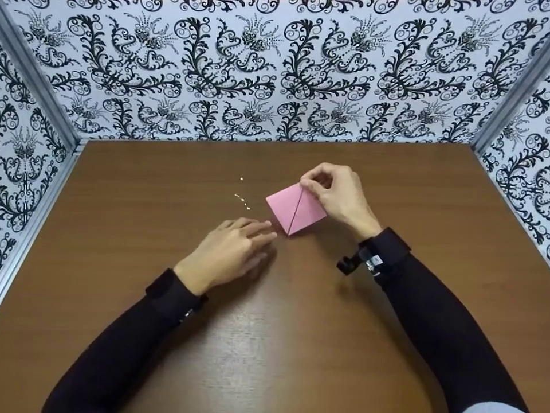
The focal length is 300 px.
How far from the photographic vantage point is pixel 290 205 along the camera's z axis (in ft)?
2.060

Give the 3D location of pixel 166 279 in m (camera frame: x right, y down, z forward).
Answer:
(-0.171, 0.115, 0.461)

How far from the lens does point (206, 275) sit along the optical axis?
0.468 m

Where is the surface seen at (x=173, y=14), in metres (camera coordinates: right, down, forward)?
(-0.211, -0.402, 0.609)

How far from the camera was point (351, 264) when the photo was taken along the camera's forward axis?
53.1 cm

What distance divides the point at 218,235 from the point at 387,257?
0.919 ft

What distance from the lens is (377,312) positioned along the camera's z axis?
0.582 meters

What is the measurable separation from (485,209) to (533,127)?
24.1 cm

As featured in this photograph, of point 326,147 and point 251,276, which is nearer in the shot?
point 251,276

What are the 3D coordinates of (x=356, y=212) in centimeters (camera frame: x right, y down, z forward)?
(13.7, 1.1, 51.9)

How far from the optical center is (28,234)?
67.8 cm

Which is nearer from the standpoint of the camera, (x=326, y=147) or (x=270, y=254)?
(x=270, y=254)

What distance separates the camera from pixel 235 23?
0.628 m

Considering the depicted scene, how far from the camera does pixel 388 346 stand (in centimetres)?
54.6

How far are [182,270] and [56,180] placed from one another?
0.587 metres

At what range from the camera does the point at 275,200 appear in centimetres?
62.9

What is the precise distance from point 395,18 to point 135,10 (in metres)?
0.544

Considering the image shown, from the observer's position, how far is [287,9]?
0.612 metres

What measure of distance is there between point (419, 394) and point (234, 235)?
0.388 m

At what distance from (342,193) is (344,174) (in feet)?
0.113
